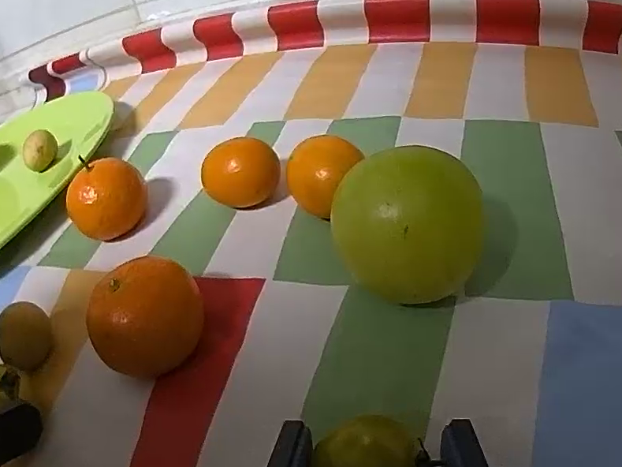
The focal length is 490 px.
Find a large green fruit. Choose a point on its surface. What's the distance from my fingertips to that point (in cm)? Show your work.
Where the fingertips would meet: pixel (380, 436), depth ~ 12.9 cm
Large green fruit: pixel (406, 218), depth ~ 13.3 cm
Forward = object depth - fingertip depth = 13.3 - 12.9 = 0.4 cm
Right of the fingertips ~ 0.7 cm
Down from the fingertips ~ -6.0 cm
Total distance = sqrt(forward**2 + right**2 + down**2) = sqrt(0.4**2 + 0.7**2 + (-6.0)**2) = 6.1 cm
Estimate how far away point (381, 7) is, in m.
0.28
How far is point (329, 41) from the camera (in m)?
0.32
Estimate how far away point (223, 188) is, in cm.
19.6
